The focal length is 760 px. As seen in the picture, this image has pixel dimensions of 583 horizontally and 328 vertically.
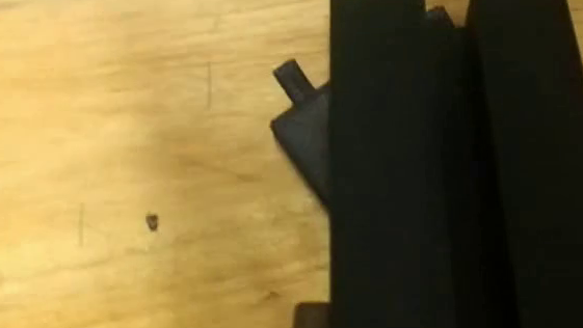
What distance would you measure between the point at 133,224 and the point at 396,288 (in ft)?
0.429

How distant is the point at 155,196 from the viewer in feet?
0.828

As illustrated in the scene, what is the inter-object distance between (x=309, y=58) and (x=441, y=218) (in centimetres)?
10.3

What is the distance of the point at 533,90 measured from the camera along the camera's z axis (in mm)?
180

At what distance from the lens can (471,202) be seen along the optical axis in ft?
0.558

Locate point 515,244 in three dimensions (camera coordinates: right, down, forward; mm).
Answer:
(46, 16, 152)

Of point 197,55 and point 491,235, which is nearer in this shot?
point 491,235

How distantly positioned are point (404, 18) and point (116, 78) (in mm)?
99

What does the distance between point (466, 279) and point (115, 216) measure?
0.135 meters

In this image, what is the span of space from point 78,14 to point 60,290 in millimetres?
90

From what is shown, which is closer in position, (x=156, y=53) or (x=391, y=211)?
(x=391, y=211)

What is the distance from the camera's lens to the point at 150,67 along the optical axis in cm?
24.6

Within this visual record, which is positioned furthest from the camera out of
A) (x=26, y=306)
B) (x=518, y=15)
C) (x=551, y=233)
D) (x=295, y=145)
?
(x=26, y=306)

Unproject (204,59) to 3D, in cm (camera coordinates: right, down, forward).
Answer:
(-2.7, -3.2, 24.6)

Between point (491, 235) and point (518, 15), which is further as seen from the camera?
point (518, 15)

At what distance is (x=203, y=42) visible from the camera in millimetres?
245

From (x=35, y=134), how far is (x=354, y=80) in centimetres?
11.9

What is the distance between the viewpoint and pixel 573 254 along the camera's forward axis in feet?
0.495

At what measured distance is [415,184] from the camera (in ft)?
0.529

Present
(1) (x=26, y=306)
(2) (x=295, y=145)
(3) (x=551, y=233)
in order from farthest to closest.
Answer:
(1) (x=26, y=306), (2) (x=295, y=145), (3) (x=551, y=233)

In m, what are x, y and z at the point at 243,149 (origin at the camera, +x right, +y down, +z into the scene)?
(-0.015, -0.004, 0.250)

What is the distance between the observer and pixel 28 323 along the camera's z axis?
0.260 m

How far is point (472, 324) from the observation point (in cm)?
15.1
